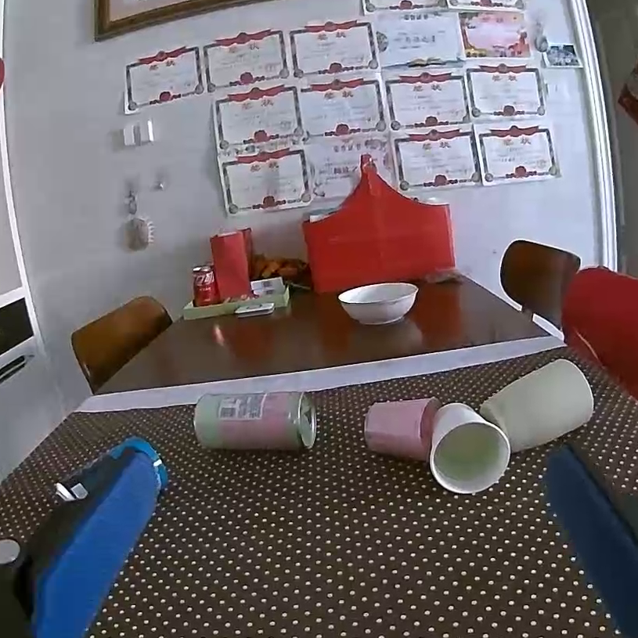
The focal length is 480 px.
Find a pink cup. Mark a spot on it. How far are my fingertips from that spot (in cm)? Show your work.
Where the fingertips would meet: pixel (356, 444), depth ~ 12.9 cm
Pink cup: pixel (399, 427), depth ~ 49.0 cm
Ahead = object depth - fingertip depth = 49.0 - 12.9 = 36.1 cm
Right of the fingertips ~ 4.7 cm
Down from the fingertips ~ 8.4 cm
Total distance = sqrt(ahead**2 + right**2 + down**2) = sqrt(36.1**2 + 4.7**2 + 8.4**2) = 37.4 cm
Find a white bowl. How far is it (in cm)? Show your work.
Pixel: (373, 304)
Edge pixels: (344, 308), (414, 300)
Size in the image = sqrt((414 - 344)**2 + (308 - 300)**2) = 70 px
Physical size ~ 15.0 cm
Distance = focal length * physical size / size in the image = 480 * 15.0 / 70 = 102.9 cm
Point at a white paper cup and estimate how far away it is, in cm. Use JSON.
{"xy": [469, 455], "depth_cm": 44.1}
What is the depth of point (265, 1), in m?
1.36
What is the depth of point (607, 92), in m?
2.23
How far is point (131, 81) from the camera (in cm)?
140.2
